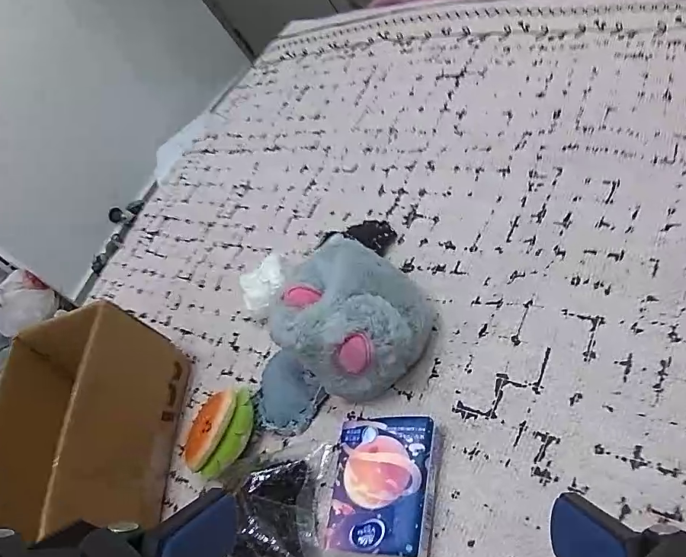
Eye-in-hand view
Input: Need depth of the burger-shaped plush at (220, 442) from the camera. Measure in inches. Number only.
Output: 13.1
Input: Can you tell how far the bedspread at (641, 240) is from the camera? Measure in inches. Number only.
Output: 11.1
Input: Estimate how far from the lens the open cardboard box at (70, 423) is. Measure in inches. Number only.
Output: 12.7
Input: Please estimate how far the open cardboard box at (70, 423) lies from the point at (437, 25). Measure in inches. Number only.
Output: 18.2
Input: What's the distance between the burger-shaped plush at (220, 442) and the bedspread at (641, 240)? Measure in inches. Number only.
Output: 10.8
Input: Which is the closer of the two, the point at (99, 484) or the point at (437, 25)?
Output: point at (99, 484)
